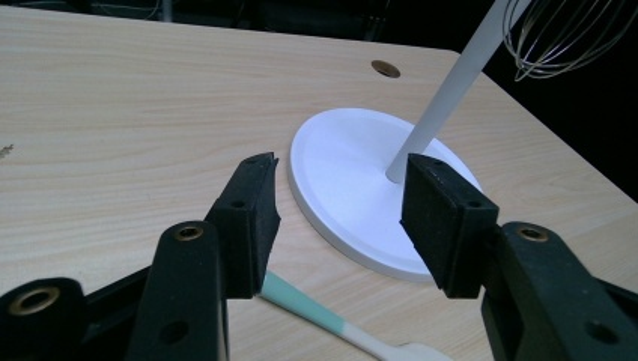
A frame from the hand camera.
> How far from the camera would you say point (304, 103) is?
37.9 cm
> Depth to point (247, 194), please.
8.4 cm
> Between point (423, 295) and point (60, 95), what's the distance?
34.6 cm
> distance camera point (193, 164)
27.2 cm
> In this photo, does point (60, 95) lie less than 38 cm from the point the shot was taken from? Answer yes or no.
Yes
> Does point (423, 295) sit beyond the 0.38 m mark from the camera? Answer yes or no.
No
